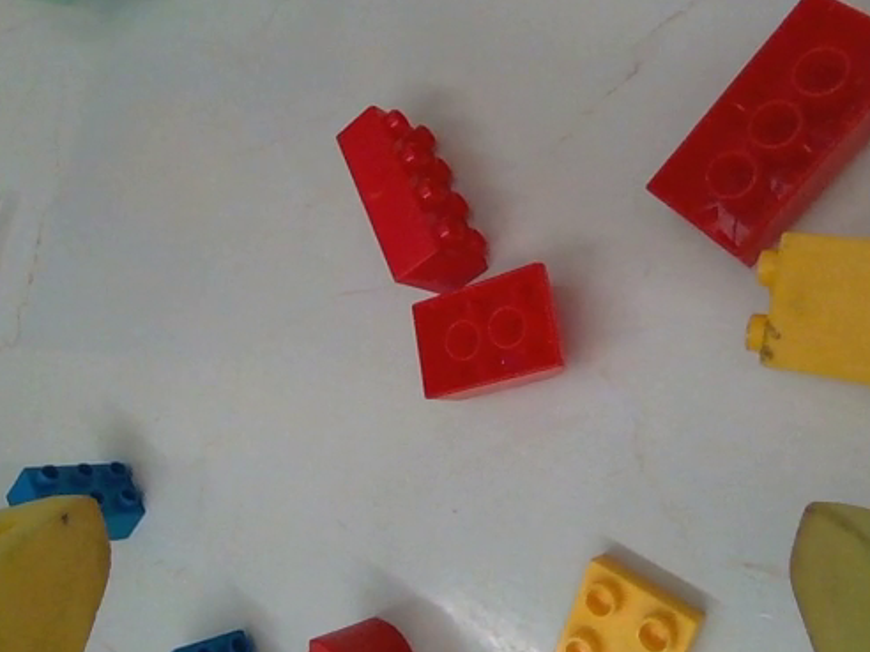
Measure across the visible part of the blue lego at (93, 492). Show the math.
Actual span: about 5.4 cm
Endpoints: (25, 469), (144, 510)
Span in pixels = sqrt((144 - 25)^2 + (510 - 469)^2) = 126 px
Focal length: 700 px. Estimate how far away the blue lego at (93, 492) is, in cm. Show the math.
Depth = focal length * actual span / span in pixels = 700 * 5.4 / 126 = 30.0 cm
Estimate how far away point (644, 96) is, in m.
0.219
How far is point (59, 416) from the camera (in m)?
0.385
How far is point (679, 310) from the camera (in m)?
0.202
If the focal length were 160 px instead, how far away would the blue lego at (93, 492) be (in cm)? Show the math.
Depth = focal length * actual span / span in pixels = 160 * 5.4 / 126 = 6.9 cm
